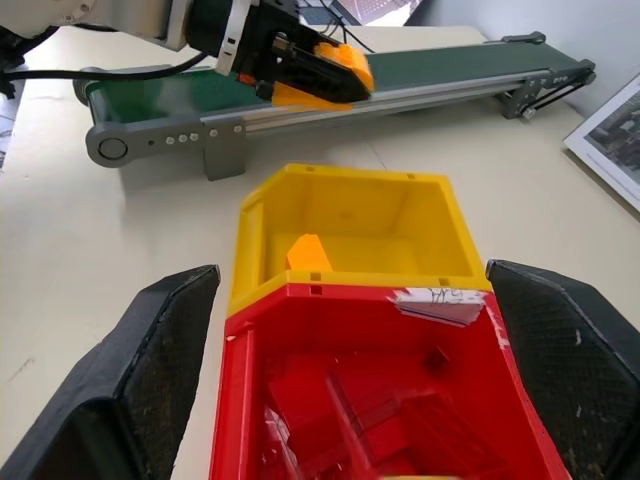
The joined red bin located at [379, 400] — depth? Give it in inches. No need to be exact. Estimated at 10 in.
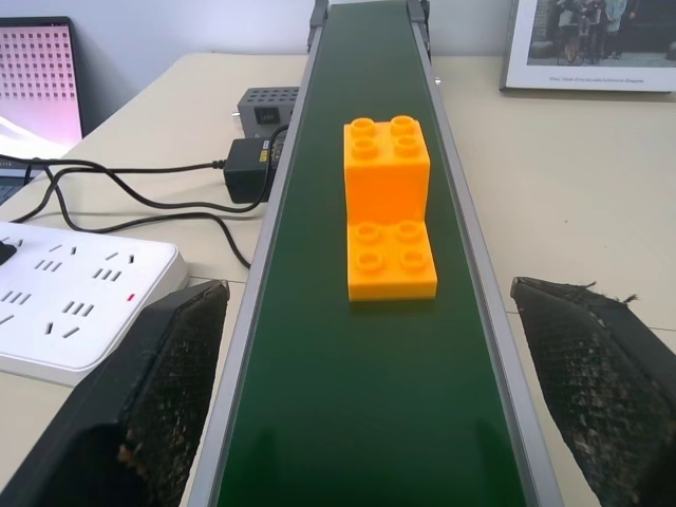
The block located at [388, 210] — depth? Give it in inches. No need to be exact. Estimated at 6 in.
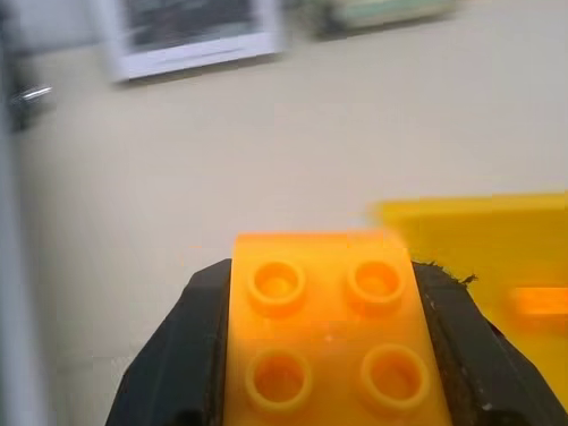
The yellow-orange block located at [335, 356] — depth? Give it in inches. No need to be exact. Estimated at 3 in.
